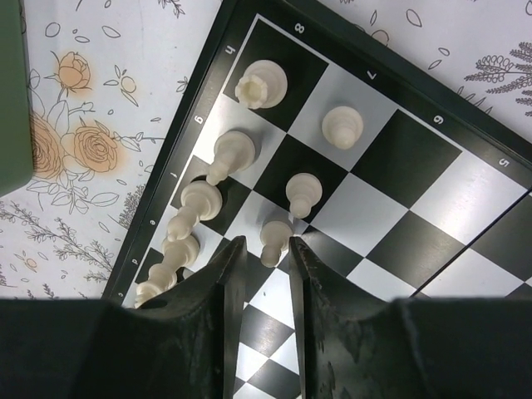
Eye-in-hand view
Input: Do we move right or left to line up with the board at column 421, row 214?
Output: I'm going with right.
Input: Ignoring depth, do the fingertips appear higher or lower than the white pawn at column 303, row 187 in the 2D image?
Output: The fingertips are lower in the 2D image.
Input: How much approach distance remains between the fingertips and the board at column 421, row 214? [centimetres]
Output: I'd say 0.7 cm.
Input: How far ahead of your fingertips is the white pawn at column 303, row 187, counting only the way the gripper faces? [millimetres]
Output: 12 mm forward.
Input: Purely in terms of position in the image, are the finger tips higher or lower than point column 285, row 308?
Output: In the image, the finger tips appear higher than point column 285, row 308.
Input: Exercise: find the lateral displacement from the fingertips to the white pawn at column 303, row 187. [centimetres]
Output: I'd say 1.6 cm right.
